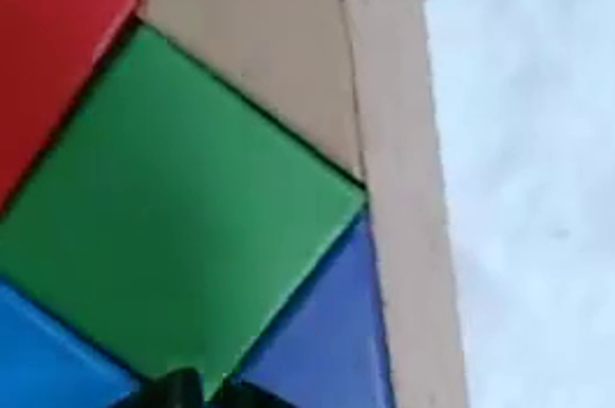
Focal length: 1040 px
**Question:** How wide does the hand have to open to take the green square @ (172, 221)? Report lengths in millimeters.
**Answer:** 34 millimeters.

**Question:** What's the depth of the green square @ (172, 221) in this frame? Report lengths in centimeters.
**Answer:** 12.6 centimeters.

